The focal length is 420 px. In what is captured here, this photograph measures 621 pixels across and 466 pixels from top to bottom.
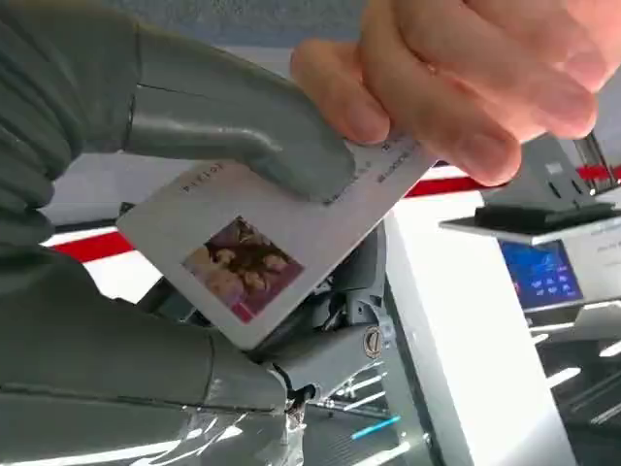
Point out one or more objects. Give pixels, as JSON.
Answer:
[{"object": "white card", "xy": [260, 247]}]

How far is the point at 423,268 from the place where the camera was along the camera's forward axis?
2.963 metres

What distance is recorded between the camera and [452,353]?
2.786m

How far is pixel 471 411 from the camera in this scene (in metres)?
2.671

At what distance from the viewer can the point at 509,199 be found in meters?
1.089

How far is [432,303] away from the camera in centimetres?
288.1

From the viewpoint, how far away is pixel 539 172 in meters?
1.040

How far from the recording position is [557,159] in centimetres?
108.3

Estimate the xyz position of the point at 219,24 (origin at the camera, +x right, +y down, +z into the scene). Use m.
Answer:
(-0.304, -0.706, 1.447)

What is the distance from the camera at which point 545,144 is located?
3.626 ft
